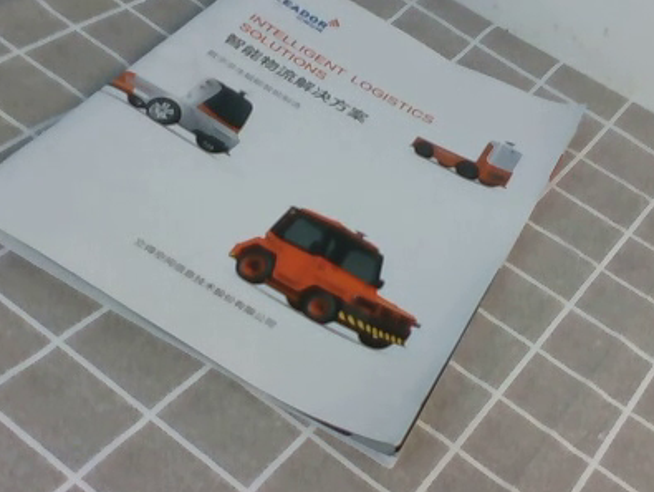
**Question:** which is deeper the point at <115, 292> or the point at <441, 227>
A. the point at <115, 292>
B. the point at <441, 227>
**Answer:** B

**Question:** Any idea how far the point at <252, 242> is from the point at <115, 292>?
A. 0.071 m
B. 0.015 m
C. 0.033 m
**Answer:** A

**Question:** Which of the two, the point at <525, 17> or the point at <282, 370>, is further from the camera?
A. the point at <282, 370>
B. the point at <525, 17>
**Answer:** B

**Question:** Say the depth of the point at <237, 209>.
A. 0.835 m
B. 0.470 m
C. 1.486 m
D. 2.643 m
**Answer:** B

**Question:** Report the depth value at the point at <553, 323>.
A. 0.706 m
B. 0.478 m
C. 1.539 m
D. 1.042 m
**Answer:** B

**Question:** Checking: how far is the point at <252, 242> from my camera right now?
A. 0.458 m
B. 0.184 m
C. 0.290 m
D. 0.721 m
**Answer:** A

